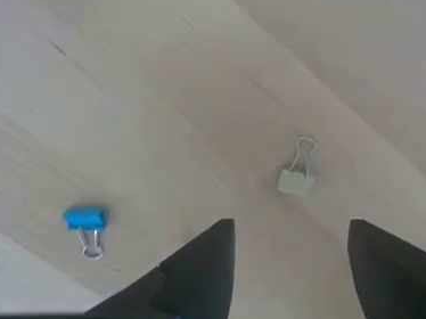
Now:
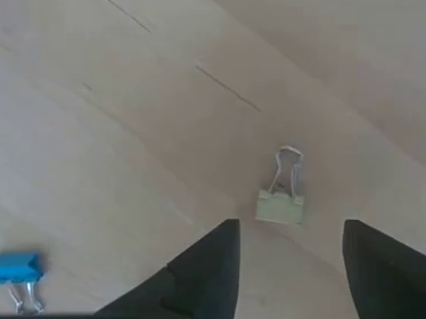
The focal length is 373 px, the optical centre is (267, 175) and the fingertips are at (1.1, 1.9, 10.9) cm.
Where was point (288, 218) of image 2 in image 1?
[302, 192]
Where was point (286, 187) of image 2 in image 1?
[302, 168]
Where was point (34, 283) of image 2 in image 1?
[99, 231]
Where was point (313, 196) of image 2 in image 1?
[322, 176]
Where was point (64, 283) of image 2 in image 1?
[122, 234]
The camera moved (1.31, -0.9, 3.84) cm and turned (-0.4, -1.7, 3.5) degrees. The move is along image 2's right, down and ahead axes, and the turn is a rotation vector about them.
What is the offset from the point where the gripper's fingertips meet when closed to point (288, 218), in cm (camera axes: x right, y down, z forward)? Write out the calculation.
In image 1: (302, 192)
Lens distortion: small
With the camera's turn undone = (302, 192) rotated by (0.4, 1.7, -3.5) degrees = (314, 187)
Disparity in y = 187 − 218 = -31 px
Pixels from centre = 187 − 175 = 12 px
Depth = (focal length × move down − pixels from centre × move ahead) ÷ disparity = (373 × (-0.9) − 12 × 3.84) ÷ (-31) = (-335.7 − 46.08) ÷ (-31) = -381.78 ÷ (-31) = 12.3 cm
Right of the camera = (x − centre x) × depth ÷ focal length = (288 − 267) × 12.3 ÷ 373 = 0.7 cm
Down from the camera = (y − centre y) × depth ÷ focal length = (218 − 175) × 12.3 ÷ 373 = 1.4 cm
Offset = (right, down, depth) − fingertips = (0.7, 1.4, 12.3) − (1.1, 1.9, 10.9) = (-0.4, -0.5, 1.4) cm
Between the fingers? maybe
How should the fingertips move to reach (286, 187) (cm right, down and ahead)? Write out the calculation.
In image 1: (302, 168)
Lens distortion: small
With the camera's turn undone = (302, 168) rotated by (0.4, 1.7, -3.5) degrees = (313, 163)
Disparity in x = 313 − 286 = 27 px
Pixels from centre = 313 − 267 = 46 px
Depth = (focal length × move right − pixels from centre × move ahead) ÷ disparity = (373 × 1.31 − 46 × 3.84) ÷ 27 = (488.63 − 176.64) ÷ 27 = 311.99 ÷ 27 = 11.6 cm
Right of the camera = (x − centre x) × depth ÷ focal length = (286 − 267) × 11.6 ÷ 373 = 0.6 cm
Down from the camera = (y − centre y) × depth ÷ focal length = (187 − 175) × 11.6 ÷ 373 = 0.4 cm
Offset = (right, down, depth) − fingertips = (0.6, 0.4, 11.6) − (1.1, 1.9, 10.9) = (-0.5, -1.5, 0.7) cm
Between the fingers? maybe
